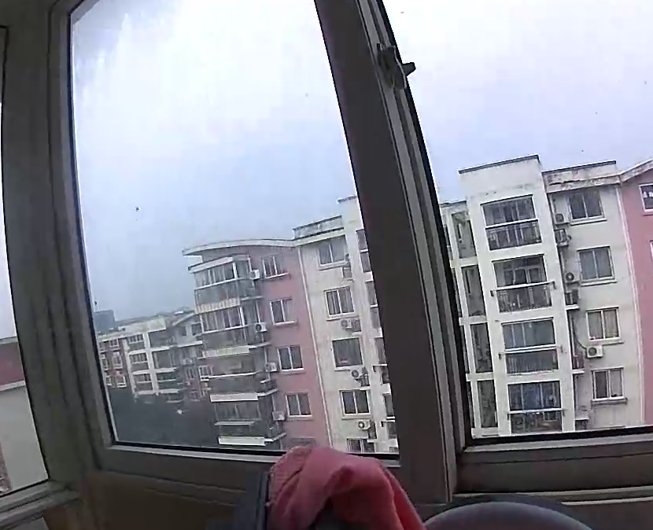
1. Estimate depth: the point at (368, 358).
Around 59.0 centimetres.
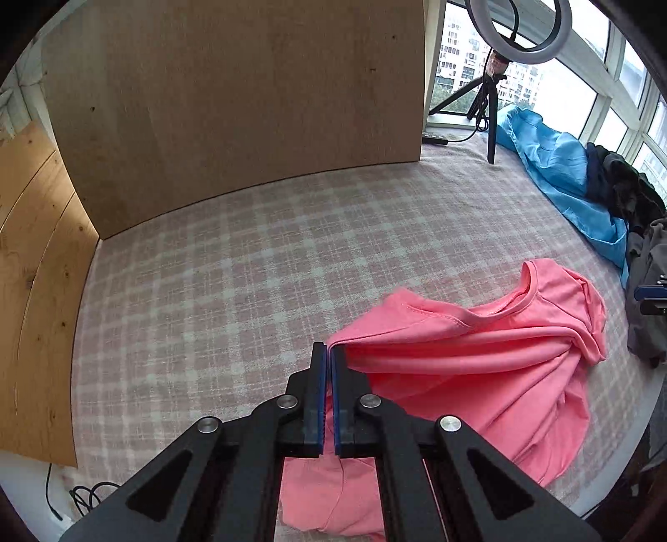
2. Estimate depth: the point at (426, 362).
Around 14.6 centimetres.
